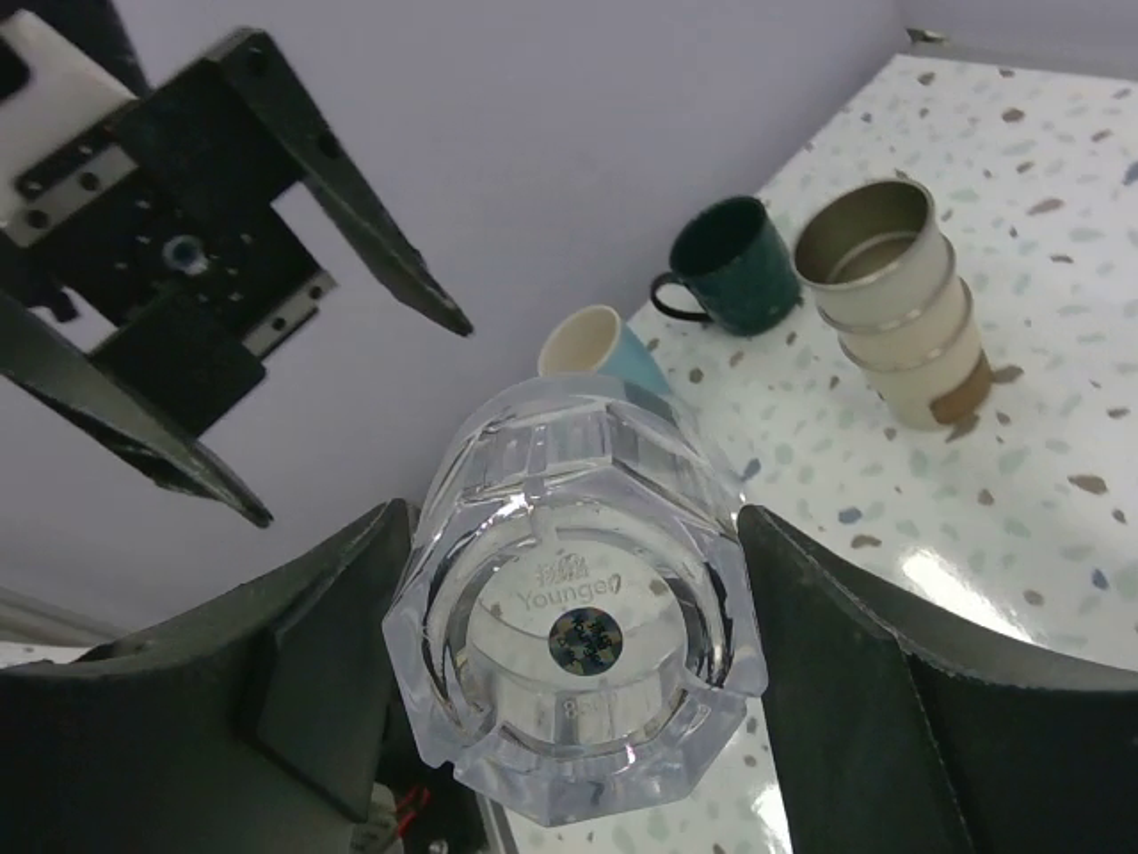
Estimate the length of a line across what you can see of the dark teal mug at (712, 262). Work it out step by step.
True size: about 11.1 cm
Edges: (690, 222), (752, 334)
Size in the image = sqrt((752 - 690)^2 + (334 - 222)^2) = 128 px
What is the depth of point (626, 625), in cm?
12.0
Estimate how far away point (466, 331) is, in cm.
25.0
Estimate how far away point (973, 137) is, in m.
0.571
